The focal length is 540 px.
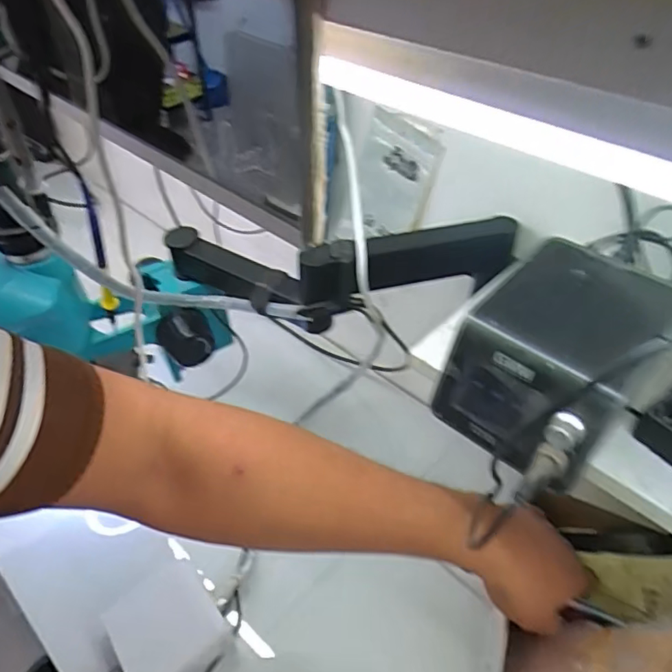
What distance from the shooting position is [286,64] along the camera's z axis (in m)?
0.16

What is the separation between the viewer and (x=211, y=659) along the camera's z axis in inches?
18.71

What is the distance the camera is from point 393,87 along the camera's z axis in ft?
0.64

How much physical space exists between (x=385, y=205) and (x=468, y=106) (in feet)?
1.39

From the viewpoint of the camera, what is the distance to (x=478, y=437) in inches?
12.45

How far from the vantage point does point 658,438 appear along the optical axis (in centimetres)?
31.9

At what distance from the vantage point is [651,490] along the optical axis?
30.6cm

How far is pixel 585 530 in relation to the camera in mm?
521

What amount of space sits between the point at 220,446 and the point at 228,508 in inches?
1.58

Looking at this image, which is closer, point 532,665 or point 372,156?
point 532,665

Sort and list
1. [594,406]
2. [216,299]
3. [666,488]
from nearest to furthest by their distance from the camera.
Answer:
[594,406] < [666,488] < [216,299]

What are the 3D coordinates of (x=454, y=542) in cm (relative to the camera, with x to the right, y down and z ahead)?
(7.8, 13.6, 35.4)

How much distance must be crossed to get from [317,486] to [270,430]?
46 millimetres

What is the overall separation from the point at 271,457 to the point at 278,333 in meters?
0.46

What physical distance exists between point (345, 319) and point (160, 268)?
28.0cm

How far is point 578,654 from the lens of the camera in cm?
40.0

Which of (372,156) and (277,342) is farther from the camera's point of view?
(277,342)

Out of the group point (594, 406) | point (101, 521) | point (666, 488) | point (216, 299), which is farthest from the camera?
point (101, 521)

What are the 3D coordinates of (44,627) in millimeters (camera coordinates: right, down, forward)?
(-276, 276, 509)

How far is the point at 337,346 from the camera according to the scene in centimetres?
78.0

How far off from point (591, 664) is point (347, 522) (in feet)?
0.71

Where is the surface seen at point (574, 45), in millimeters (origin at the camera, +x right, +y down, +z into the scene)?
(58, -70, 130)
